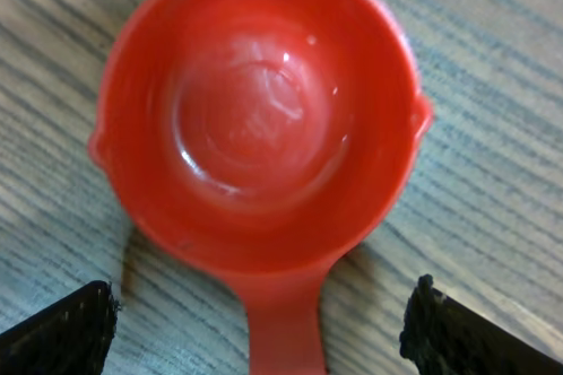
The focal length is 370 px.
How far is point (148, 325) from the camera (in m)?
0.107
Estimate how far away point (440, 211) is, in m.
0.112
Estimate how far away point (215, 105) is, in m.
0.097
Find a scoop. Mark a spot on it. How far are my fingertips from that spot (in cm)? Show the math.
Where the fingertips would meet: at (263, 303), depth ≈ 9.5 cm
Scoop: at (263, 110), depth ≈ 9.8 cm
Ahead = object depth - fingertip depth = 9.8 - 9.5 = 0.3 cm
Right of the fingertips ≈ 0.0 cm
Down from the fingertips ≈ -5.1 cm
Total distance = √(ahead² + right² + down²) = √(0.3² + 0.0² + (-5.1)²) = 5.1 cm
